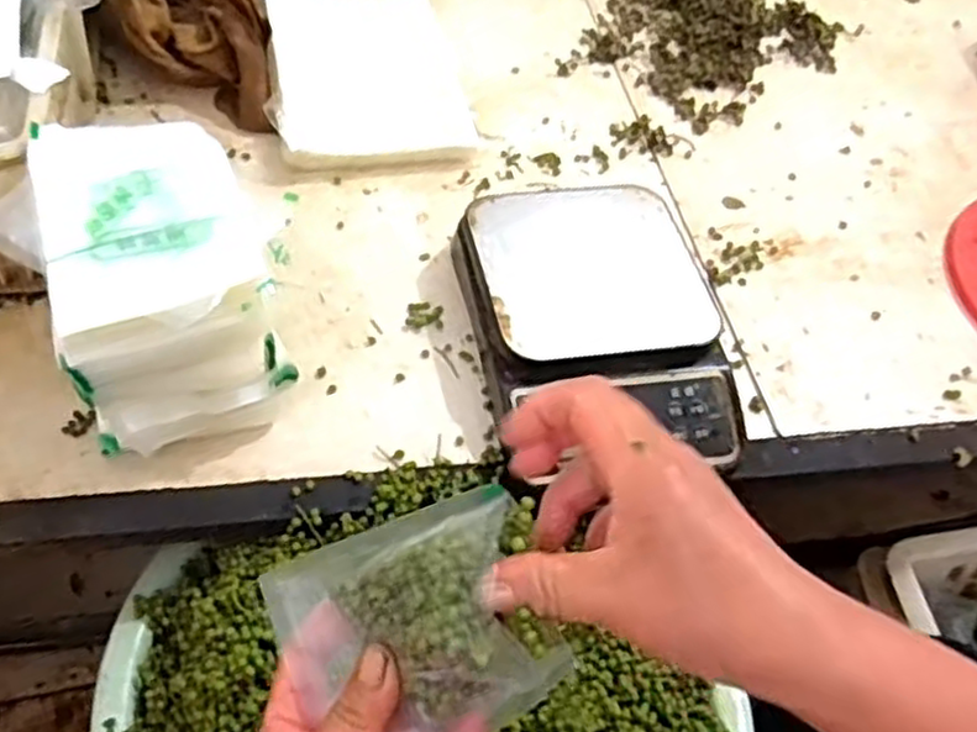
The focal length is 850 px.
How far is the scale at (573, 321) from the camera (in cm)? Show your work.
Edges: (470, 327), (723, 327)
Physical size ≈ 16.7 cm
Size in pixels = 723 - 470 = 253 px
Distance = focal length × physical size / size in pixels = 850 × 16.7 / 253 = 56.1 cm
